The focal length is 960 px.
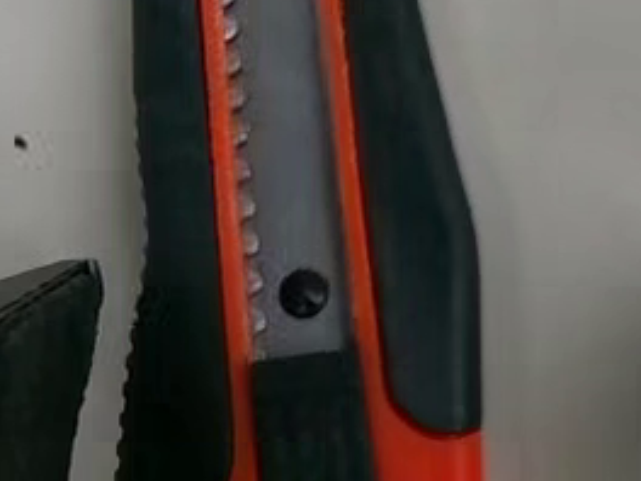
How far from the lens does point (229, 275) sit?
9.8cm

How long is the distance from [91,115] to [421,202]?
0.178 ft

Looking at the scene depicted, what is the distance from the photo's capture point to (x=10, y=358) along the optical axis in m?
0.08

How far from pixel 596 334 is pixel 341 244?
38 mm

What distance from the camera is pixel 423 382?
0.316 feet

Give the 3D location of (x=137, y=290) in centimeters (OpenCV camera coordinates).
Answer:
(-2.4, 0.7, 12.8)

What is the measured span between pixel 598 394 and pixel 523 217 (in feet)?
0.08

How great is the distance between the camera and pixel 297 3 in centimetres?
10.9

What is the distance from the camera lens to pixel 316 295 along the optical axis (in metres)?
0.10

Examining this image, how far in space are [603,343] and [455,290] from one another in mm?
29

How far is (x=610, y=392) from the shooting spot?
11.5 cm

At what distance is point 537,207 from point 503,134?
1.1cm

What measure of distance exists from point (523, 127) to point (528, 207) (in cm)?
1.1

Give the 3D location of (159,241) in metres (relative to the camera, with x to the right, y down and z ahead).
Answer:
(-0.017, 0.000, 0.101)

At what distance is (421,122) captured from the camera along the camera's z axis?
103 millimetres

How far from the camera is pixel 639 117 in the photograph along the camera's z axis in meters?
0.12

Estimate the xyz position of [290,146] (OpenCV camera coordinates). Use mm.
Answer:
(-3, -10, 103)

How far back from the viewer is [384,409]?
95 millimetres
